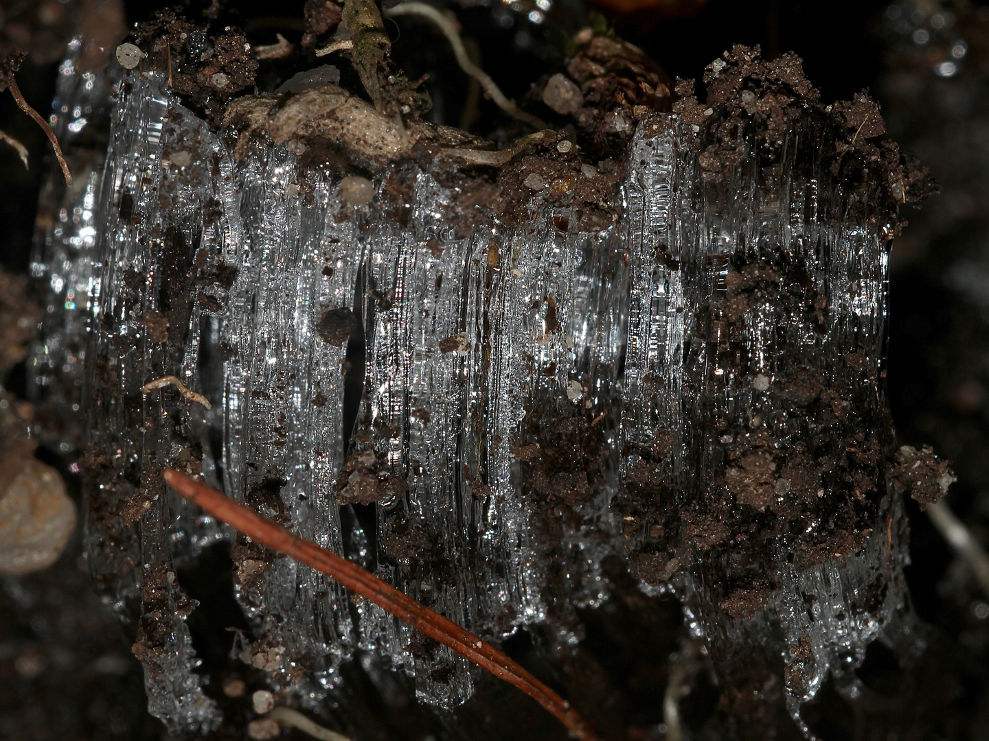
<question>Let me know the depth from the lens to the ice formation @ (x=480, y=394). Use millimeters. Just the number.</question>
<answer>64</answer>
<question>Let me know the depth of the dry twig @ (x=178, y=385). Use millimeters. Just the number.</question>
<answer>65</answer>
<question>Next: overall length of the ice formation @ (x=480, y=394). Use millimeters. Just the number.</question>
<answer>58</answer>
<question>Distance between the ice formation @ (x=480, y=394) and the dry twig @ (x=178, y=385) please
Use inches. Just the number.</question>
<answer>0.8</answer>
